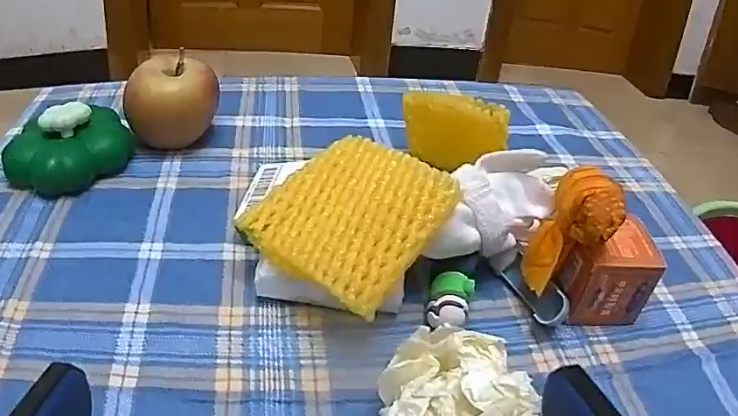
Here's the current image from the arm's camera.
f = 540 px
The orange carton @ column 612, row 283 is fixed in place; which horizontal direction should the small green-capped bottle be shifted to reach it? Right.
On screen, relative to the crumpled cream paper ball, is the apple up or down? Up.
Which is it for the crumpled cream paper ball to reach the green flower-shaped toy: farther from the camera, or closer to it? Farther.
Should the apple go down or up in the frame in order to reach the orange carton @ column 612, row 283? Down.
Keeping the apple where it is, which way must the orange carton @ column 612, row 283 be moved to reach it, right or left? Left.
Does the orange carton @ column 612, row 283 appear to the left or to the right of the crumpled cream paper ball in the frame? Right.
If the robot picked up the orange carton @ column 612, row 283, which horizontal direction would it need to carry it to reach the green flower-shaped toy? Left.
